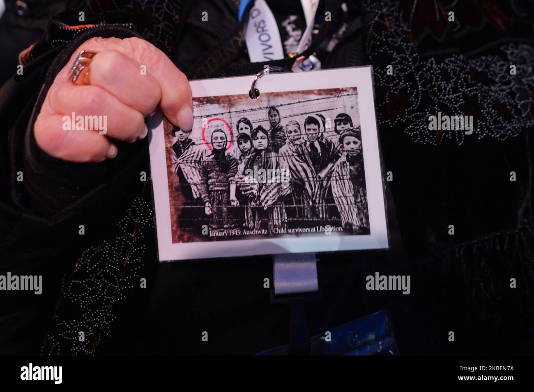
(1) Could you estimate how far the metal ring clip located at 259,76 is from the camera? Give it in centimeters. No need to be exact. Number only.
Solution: 26
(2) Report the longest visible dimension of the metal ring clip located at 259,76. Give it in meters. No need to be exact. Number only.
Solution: 0.02
